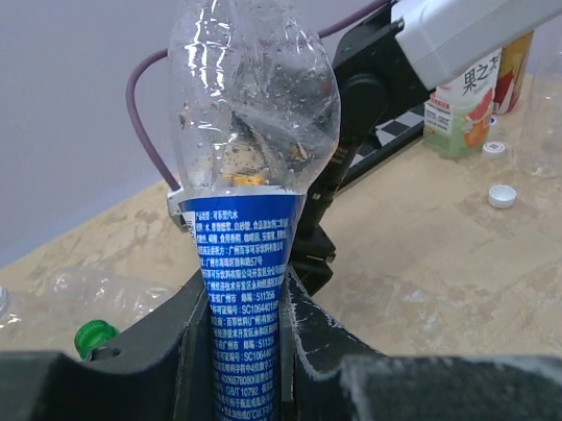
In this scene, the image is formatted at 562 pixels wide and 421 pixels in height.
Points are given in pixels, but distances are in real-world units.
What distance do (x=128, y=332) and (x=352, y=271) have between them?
427mm

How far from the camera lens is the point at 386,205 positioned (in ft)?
1.853

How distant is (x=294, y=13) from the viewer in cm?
11.4

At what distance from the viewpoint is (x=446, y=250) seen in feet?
1.604

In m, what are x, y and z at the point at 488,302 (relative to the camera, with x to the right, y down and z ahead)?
(0.217, 0.097, 0.429)

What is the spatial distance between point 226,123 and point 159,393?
64mm

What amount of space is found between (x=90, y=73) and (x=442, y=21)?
535 millimetres

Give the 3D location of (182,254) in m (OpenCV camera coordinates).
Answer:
(-0.137, 0.062, 0.566)

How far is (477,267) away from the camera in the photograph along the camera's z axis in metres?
0.464

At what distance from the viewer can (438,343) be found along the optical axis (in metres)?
0.407

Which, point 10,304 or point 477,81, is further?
point 477,81

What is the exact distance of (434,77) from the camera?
274 mm

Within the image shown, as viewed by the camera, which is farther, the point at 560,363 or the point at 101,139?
the point at 101,139

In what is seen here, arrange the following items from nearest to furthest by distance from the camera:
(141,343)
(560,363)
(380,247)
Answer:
(560,363)
(141,343)
(380,247)

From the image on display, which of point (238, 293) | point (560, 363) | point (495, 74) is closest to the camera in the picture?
point (560, 363)

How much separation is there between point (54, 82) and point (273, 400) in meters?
0.626

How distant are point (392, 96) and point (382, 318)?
0.250 meters

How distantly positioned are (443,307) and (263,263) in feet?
1.266

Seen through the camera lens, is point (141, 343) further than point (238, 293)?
No

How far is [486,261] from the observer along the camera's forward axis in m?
0.467

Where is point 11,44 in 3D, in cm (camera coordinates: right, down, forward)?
(-36.4, -22.5, 53.0)

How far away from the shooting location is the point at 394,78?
27.7cm

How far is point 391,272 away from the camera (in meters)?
0.480
